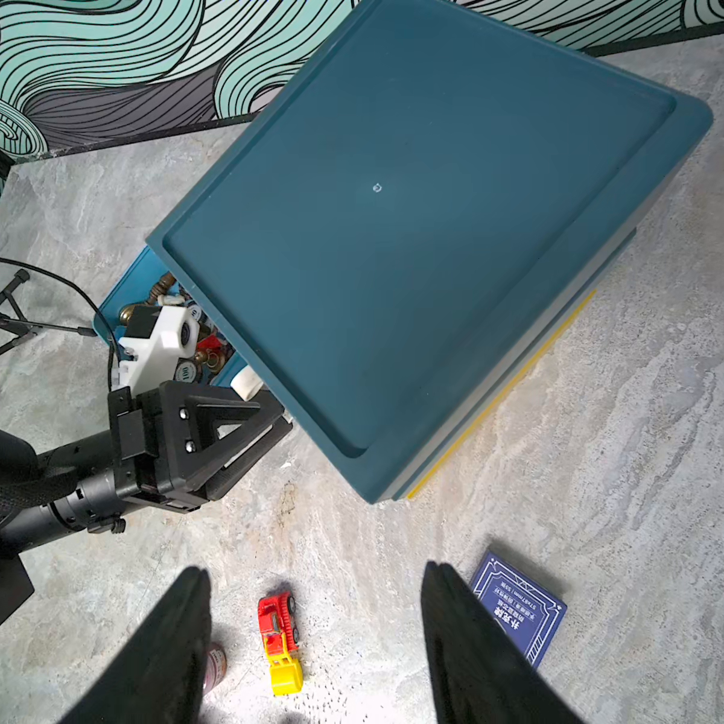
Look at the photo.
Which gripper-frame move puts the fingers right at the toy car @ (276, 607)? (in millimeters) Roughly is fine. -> left 27 mm; down 255 mm; forward 166 mm
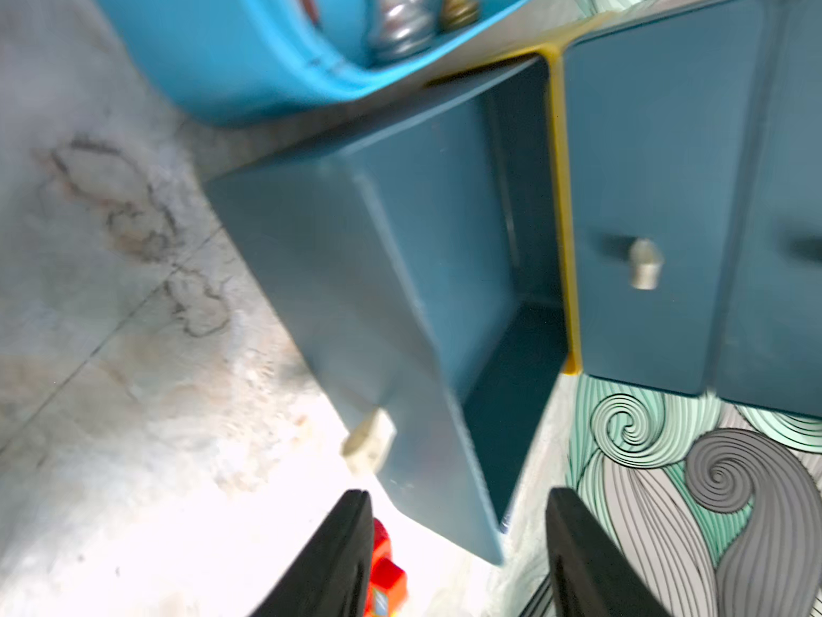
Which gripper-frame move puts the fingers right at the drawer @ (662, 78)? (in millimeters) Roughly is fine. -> right 80 mm; up 98 mm; forward 100 mm
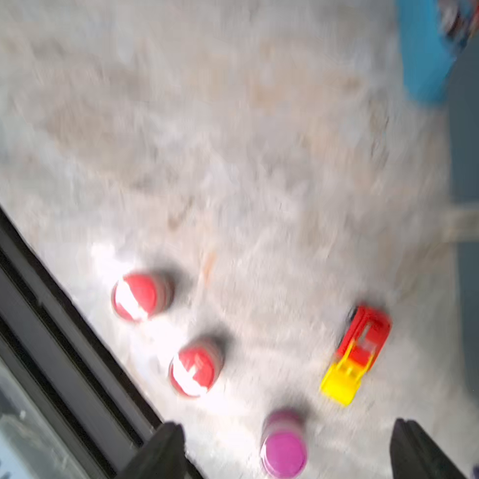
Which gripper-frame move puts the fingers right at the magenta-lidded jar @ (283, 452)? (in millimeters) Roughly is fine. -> right 1 mm; down 130 mm; forward 84 mm
